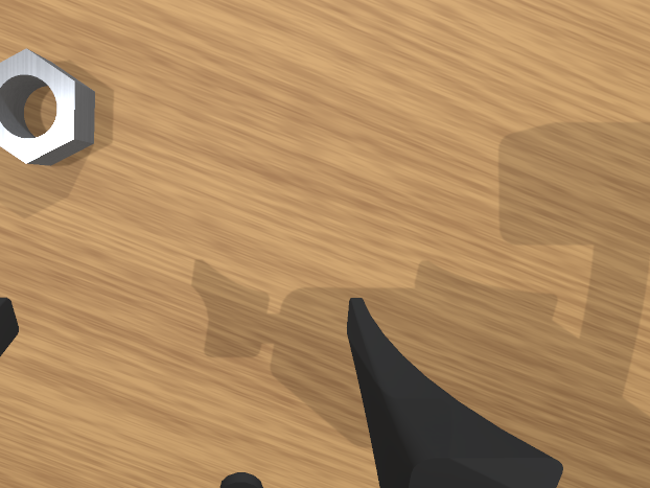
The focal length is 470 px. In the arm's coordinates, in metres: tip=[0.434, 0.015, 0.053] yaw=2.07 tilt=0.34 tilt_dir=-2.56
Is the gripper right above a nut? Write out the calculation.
Nut: pixel (12, 97)
Spot straight below the gripper: (221, 265)
Gap right in the picture ~ -0.071 m
Gap up in the picture ~ 0.060 m
Picture right, in the arm's axes = (cos(yaw), sin(yaw)) = (cos(2.07), sin(2.07)) = (-0.479, 0.878)
Picture up, in the arm's axes = (-sin(yaw), cos(yaw)) = (-0.878, -0.479)
Move = gap right * picture right + gap up * picture up = -0.071 * (-0.479, 0.878) + 0.060 * (-0.878, -0.479) = (-0.019, -0.091) m
New position = tip + move = (0.434, 0.015) + (-0.019, -0.091) = (0.415, -0.076) m
Length of the move = sqrt((-0.019)**2 + (-0.091)**2) = 0.093 m
Lined up (within 0.02 m)? 0.093 >= 0.02, so no
